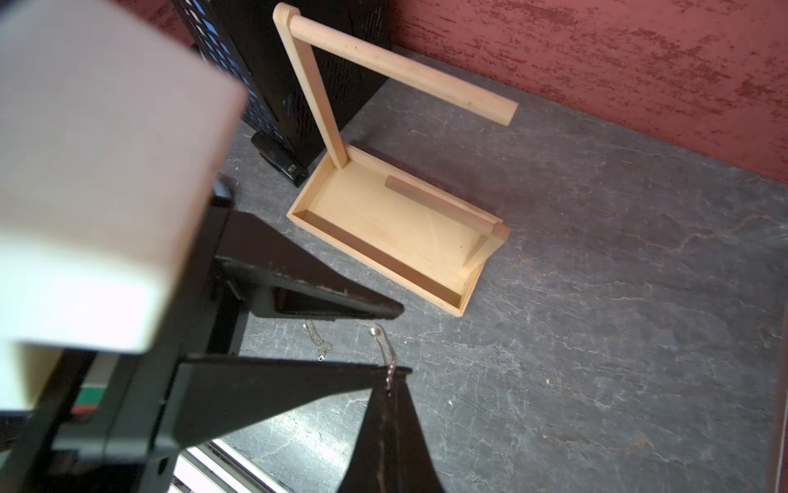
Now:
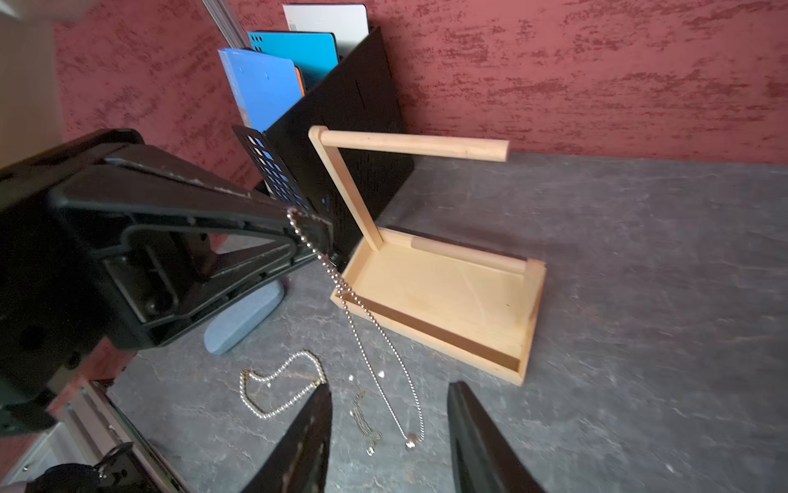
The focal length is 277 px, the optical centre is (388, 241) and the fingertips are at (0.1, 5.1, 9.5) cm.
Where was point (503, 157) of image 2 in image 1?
[504, 121]
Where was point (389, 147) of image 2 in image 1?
[380, 68]
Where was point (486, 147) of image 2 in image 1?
[493, 104]
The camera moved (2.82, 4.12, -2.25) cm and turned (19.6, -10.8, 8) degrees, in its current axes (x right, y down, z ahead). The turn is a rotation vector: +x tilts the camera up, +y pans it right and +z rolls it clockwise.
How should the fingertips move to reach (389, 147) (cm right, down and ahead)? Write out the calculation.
Same point in image 1: (380, 68)
Lens distortion: small
Without the rotation = (380, 68) rotated by (-19.6, 10.8, -8) degrees = (416, 179)
Disparity in y = 179 - 147 = 32 px
Pixels from centre = 179 - 241 = -62 px
Depth = (focal length * move down - pixels from centre * move ahead) / disparity = (277 * 4.12 - (-62) * (-2.25)) / 32 = (1141.24 - 139.5) / 32 = 1001.74 / 32 = 31.3 cm
Right of the camera ~ 0.1 cm
Down from the camera ~ -9.8 cm
Offset = (right, down, depth) - fingertips = (0.1, -9.8, 31.3) - (0.1, 5.1, 9.5) = (0.0, -14.9, 21.8) cm
Between the fingers? no
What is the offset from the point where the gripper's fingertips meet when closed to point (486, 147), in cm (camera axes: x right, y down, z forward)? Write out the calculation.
Same point in image 1: (493, 104)
Lens distortion: small
Without the rotation = (493, 104) rotated by (-19.6, 10.8, -8) degrees = (528, 186)
Disparity in x = 528 - 486 = 42 px
Pixels from centre = 528 - 388 = 140 px
Depth = (focal length * move right - pixels from centre * move ahead) / disparity = (277 * 2.82 - 140 * (-2.25)) / 42 = (781.14 - (-315)) / 42 = 1096.14 / 42 = 26.1 cm
Right of the camera ~ 9.3 cm
Down from the camera ~ -8.3 cm
Offset = (right, down, depth) - fingertips = (9.3, -8.3, 26.1) - (0.1, 5.1, 9.5) = (9.2, -13.4, 16.6) cm
Between the fingers? no
